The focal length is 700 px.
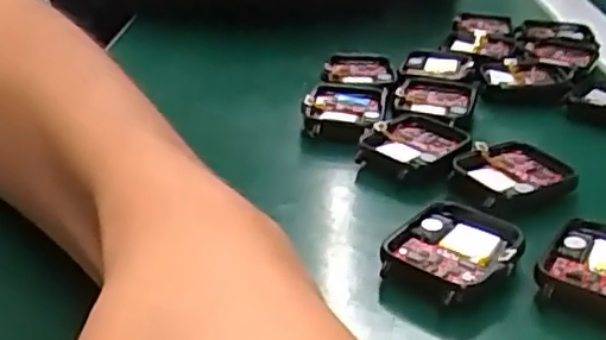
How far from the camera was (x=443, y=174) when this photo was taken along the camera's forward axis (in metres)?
0.275

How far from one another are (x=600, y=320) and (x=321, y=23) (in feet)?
1.022

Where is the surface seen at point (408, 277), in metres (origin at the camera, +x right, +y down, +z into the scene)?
(0.033, 0.034, 0.219)

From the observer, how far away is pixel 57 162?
0.203m

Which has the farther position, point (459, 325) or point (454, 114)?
point (454, 114)

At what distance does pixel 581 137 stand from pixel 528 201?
0.095 m

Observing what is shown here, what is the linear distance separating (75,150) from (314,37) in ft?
1.045

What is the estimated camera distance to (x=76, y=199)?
0.630 feet

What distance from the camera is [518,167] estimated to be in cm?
28.3

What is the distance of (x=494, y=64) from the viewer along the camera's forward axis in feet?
1.234

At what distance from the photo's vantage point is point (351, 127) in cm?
31.0

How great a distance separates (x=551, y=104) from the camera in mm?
356

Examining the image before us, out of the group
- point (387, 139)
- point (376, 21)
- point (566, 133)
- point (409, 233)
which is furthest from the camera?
point (376, 21)

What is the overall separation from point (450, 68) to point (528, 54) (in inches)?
1.83

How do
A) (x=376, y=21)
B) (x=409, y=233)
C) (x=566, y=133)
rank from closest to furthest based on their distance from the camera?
(x=409, y=233), (x=566, y=133), (x=376, y=21)

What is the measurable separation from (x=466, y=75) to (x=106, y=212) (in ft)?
0.814

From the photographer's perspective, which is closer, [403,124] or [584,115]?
[403,124]

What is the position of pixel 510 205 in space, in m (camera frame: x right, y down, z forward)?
(0.078, 0.013, 0.263)

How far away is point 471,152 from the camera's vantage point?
28.2 cm

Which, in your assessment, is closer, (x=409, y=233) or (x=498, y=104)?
(x=409, y=233)

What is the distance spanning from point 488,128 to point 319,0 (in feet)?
0.529

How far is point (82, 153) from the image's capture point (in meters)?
0.189

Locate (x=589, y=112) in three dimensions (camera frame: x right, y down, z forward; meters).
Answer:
(0.142, -0.029, 0.344)
